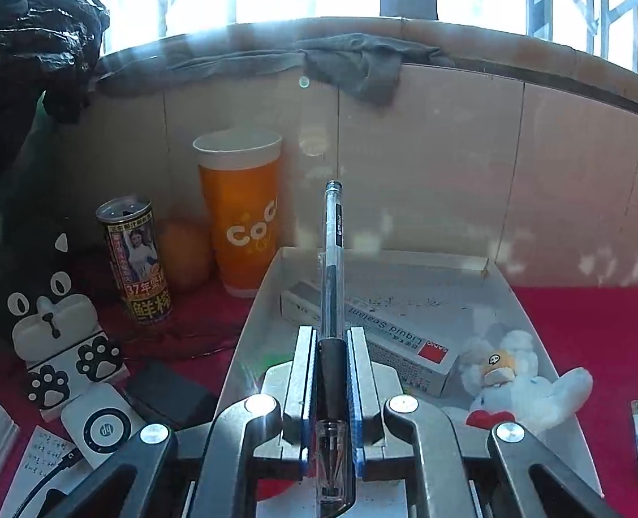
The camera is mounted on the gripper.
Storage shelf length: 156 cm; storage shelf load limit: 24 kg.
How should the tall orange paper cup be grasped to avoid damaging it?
Gently, around its sides
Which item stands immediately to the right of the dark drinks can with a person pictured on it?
A round orange object
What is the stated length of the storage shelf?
156 cm
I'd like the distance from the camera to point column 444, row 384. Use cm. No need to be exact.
25 cm
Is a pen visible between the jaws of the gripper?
Yes, a pen is visible between the jaws.
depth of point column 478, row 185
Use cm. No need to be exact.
34 cm
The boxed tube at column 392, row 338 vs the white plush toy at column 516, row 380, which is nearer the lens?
The white plush toy
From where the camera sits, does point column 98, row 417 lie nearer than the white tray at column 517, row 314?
Yes
